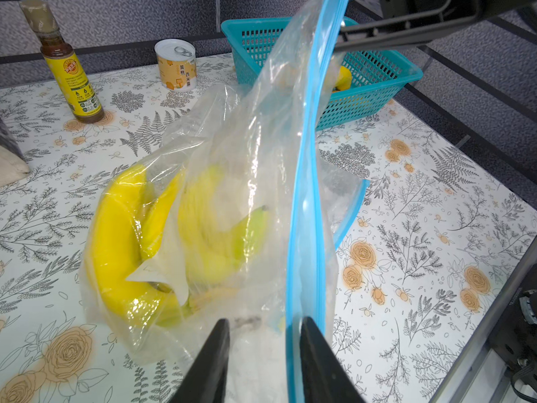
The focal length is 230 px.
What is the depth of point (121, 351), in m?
0.232
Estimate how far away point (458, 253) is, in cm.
36.3
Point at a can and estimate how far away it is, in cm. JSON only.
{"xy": [174, 51], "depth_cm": 43.4}
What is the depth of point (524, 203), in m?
0.454
